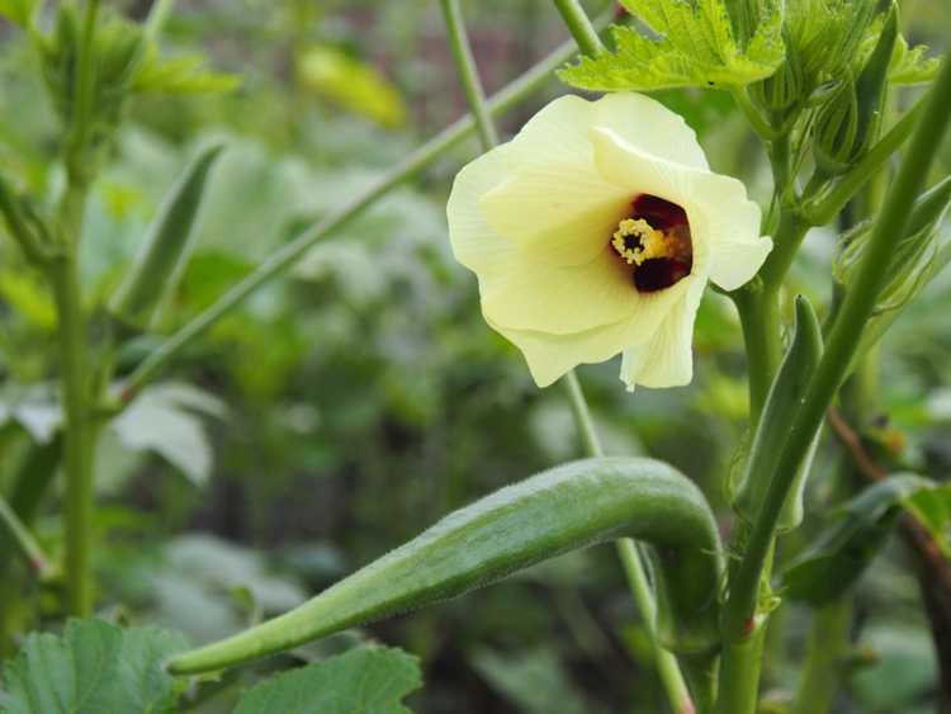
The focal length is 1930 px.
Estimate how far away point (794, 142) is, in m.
0.46
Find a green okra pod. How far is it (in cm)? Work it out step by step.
Position in the image: (515, 549)
Endpoints: (169, 663), (709, 515)
Apparent span = √((709 − 169)² + (663 − 515)²) = 560 px
Actual span ≈ 12.9 cm
Depth = focal length × actual span / apparent span = 1930 × 12.9 / 560 = 44.5 cm
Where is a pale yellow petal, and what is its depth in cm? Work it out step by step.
Position in the image: (614, 116)
Endpoints: (520, 131), (695, 133)
Apparent span = √((695 − 520)² + (133 − 131)²) = 175 px
Actual span ≈ 3.9 cm
Depth = focal length × actual span / apparent span = 1930 × 3.9 / 175 = 43.0 cm
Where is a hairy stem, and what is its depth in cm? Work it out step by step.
Position in the image: (76, 424)
Endpoints: (72, 192), (84, 614)
Apparent span = √((84 − 72)² + (614 − 192)²) = 422 px
Actual span ≈ 14.3 cm
Depth = focal length × actual span / apparent span = 1930 × 14.3 / 422 = 65.4 cm
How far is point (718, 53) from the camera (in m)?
0.43
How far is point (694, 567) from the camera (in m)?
0.48
